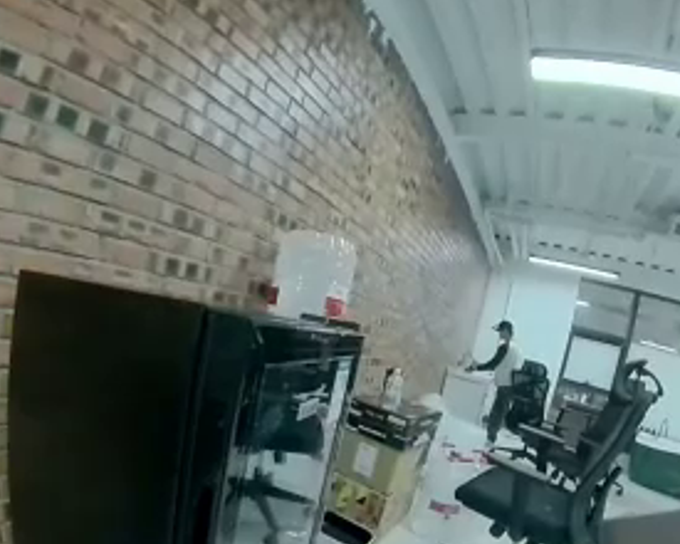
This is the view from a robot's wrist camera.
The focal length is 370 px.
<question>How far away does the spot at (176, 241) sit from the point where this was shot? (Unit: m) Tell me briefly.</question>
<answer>In camera coordinates, the spot at (176, 241) has a depth of 0.926 m.</answer>
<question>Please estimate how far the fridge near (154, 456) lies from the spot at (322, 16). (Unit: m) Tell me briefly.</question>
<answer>The Euclidean distance from the fridge near (154, 456) to the spot at (322, 16) measures 1.544 m.</answer>
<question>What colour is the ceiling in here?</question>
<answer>White</answer>
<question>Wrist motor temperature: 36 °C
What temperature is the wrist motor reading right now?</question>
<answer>The wrist motor is reading 36 °C.</answer>
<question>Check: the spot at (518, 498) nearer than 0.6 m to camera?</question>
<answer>No</answer>
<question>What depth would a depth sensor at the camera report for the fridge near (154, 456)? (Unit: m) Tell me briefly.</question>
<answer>Seen from the camera, the fridge near (154, 456) lies at a depth of 0.307 m.</answer>
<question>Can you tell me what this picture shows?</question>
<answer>It shows a tilted view of an indoor workspace with a brick wall, a glass-fronted cabinet, stacked boxes, office chairs and someone standing in the background.</answer>
